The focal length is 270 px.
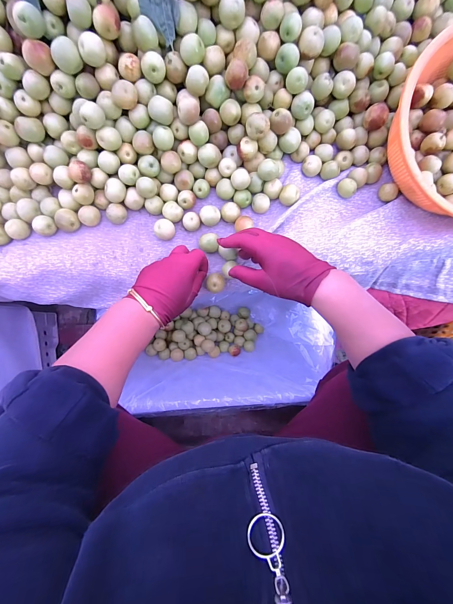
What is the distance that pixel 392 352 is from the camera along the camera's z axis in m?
0.264

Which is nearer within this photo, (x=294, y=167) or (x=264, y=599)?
(x=264, y=599)

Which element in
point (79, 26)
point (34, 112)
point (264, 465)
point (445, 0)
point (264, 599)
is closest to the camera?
point (264, 599)

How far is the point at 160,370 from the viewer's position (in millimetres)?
601

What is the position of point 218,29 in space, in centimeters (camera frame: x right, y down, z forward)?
(-1.1, -36.5, 35.8)

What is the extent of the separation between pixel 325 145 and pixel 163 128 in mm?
252

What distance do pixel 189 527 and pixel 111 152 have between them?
1.472 feet

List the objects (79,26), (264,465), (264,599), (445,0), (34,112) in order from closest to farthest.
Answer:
1. (264,599)
2. (264,465)
3. (79,26)
4. (34,112)
5. (445,0)

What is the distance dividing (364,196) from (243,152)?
0.714 ft

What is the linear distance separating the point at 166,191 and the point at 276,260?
0.738 ft

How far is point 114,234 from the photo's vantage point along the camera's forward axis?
423mm

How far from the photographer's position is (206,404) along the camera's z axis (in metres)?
0.496

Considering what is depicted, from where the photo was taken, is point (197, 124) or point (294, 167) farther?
point (294, 167)

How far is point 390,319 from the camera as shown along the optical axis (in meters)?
0.290

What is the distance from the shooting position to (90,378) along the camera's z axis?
0.256m

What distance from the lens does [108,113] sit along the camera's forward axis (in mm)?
369

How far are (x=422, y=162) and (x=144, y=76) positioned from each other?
16.46 inches

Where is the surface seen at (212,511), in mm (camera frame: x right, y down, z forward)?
(-10, 151, 193)

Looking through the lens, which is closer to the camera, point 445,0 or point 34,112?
point 34,112

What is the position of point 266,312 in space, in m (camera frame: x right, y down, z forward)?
(0.097, 0.025, 0.645)

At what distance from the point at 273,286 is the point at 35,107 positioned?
41.4 cm

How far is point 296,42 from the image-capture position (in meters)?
0.364

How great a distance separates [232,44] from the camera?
369 mm
